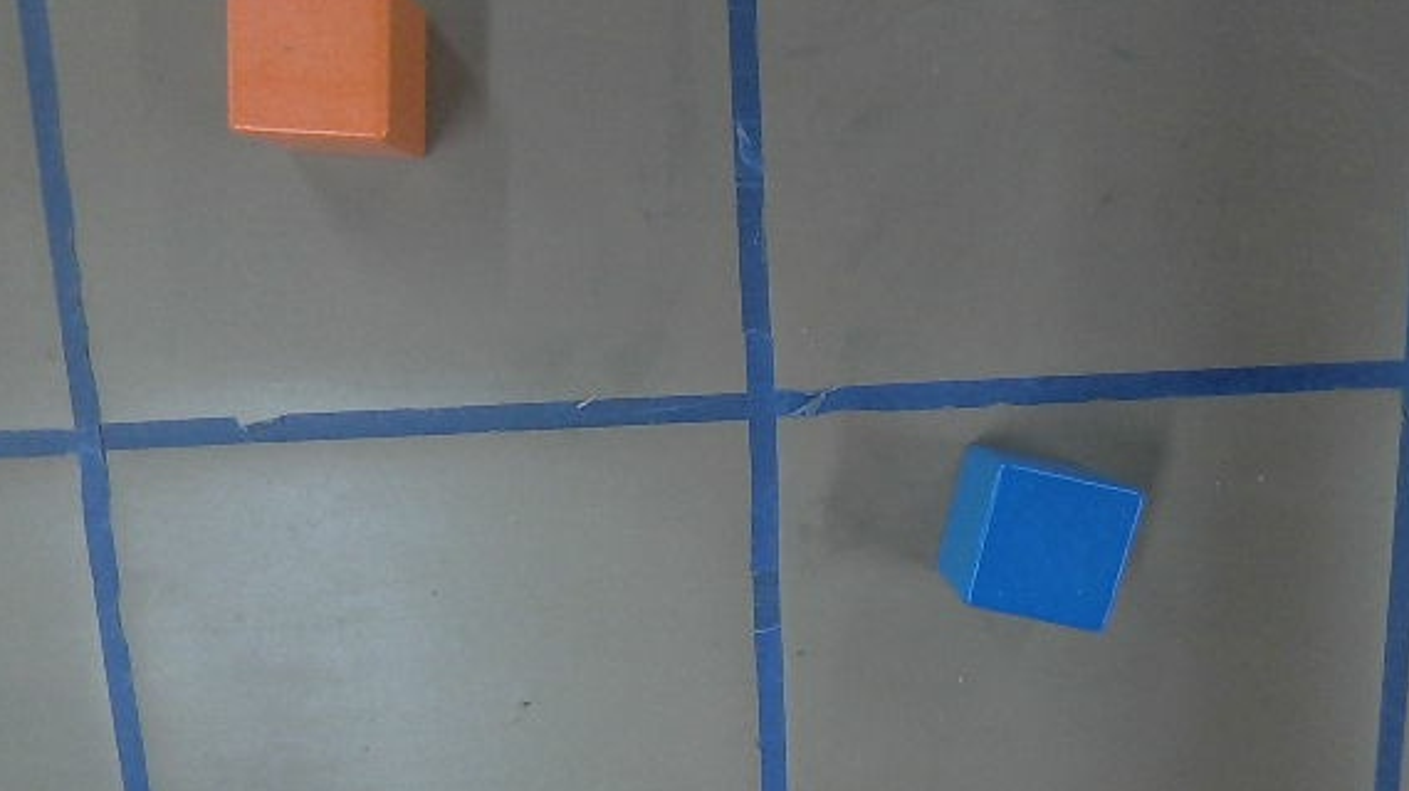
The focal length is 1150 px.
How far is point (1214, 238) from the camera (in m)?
0.403
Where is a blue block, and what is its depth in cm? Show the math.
Location: (1039, 535)
Edge pixels: (949, 517), (1126, 564)
Size in the image = √((1126 − 949)² + (564 − 517)²) = 183 px
True size ≈ 6.2 cm
Depth = focal length × true size ÷ size in the image = 1150 × 6.2 ÷ 183 = 39.0 cm
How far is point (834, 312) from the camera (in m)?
0.408
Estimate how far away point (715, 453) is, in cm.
41.8
